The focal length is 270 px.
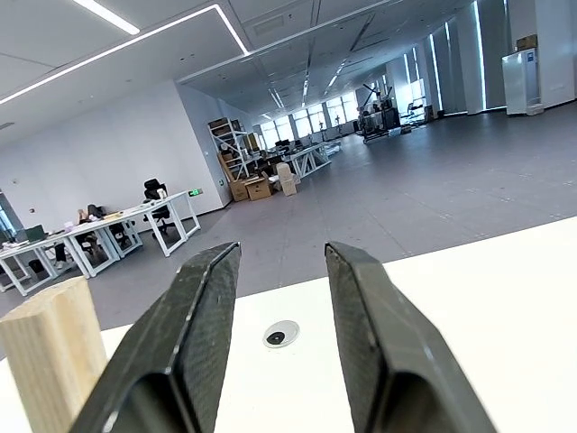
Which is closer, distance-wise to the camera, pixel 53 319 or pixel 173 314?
pixel 173 314

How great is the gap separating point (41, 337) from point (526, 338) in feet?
1.286

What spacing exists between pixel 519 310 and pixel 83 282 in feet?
1.364

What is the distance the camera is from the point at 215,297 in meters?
0.071

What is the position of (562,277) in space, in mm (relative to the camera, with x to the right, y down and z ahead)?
(340, 52, 333)

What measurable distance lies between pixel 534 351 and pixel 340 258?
0.308 meters

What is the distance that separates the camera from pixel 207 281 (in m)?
0.068

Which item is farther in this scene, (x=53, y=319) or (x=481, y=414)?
(x=53, y=319)

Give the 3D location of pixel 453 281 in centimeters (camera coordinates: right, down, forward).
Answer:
(24.0, 6.7, 38.9)

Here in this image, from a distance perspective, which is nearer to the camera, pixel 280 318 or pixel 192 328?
pixel 192 328

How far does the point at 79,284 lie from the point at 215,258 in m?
0.112

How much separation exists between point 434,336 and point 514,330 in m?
0.327

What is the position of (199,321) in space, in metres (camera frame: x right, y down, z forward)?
(-0.019, 0.020, 0.062)

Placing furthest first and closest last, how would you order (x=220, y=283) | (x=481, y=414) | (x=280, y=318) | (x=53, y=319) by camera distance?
(x=280, y=318) > (x=53, y=319) > (x=220, y=283) > (x=481, y=414)

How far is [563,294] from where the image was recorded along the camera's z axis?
31.1cm

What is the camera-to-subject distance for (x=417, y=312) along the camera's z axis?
0.062 metres

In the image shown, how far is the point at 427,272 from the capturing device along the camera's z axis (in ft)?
1.399

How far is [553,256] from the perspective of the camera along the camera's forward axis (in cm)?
37.0

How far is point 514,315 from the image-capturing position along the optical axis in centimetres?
31.0

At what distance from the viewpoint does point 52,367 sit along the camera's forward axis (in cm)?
11.9

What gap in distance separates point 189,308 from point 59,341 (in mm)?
106

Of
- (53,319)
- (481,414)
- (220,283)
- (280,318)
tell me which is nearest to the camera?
(481,414)

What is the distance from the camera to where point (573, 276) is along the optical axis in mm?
327
